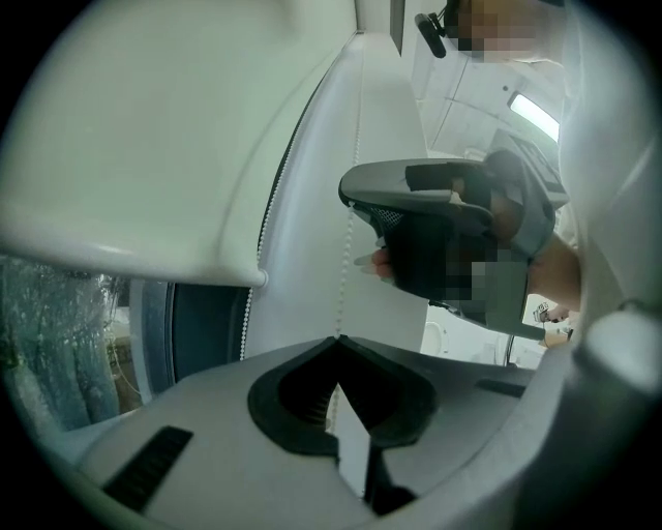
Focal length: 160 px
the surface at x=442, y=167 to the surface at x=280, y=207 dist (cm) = 20.9
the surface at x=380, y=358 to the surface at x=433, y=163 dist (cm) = 11.7
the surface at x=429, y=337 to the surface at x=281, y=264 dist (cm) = 155.8
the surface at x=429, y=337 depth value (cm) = 122.5
